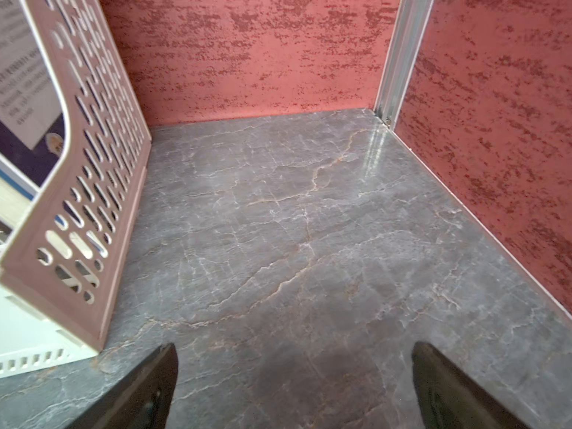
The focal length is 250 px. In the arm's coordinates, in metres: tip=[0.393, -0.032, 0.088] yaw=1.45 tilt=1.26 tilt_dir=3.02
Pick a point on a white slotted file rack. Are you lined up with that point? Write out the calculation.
White slotted file rack: pixel (66, 230)
Where the gripper would land if lowered straight down: (291, 410)
Error right in the picture: about -0.140 m
Error up in the picture: about 0.072 m
Picture right, in the arm's axes = (cos(yaw), sin(yaw)) = (cos(1.45), sin(1.45)) = (0.121, 0.993)
Picture up, in the arm's axes = (-sin(yaw), cos(yaw)) = (-0.993, 0.121)
Move = error right * picture right + error up * picture up = -0.140 * (0.121, 0.993) + 0.072 * (-0.993, 0.121) = (-0.088, -0.130) m
Goal = tip + move = (0.393, -0.032) + (-0.088, -0.130) = (0.305, -0.162) m
Distance to move = sqrt((-0.088)^2 + (-0.130)^2) = 0.157 m
Lined up (within 0.02 m)? 0.157 >= 0.02, so no
